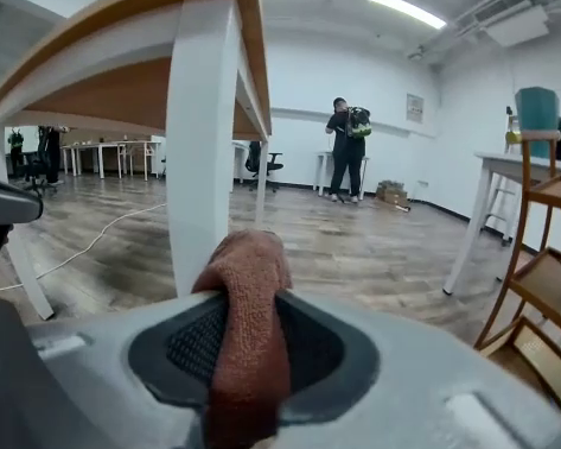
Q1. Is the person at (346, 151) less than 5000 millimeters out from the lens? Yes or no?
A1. Yes

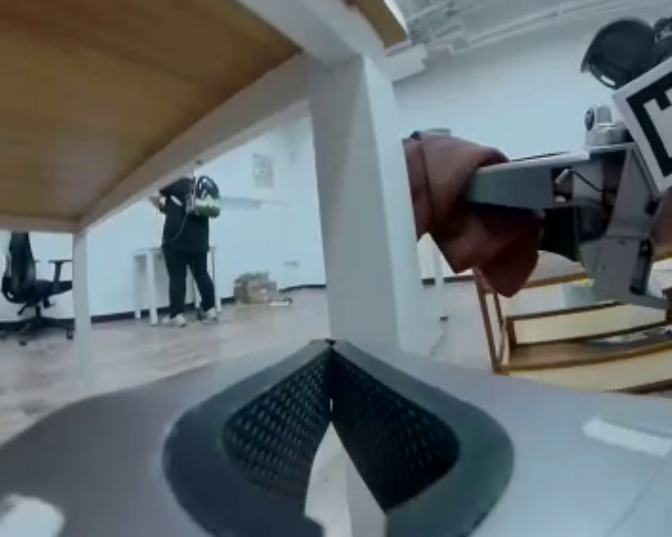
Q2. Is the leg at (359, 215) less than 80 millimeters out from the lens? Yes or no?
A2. No

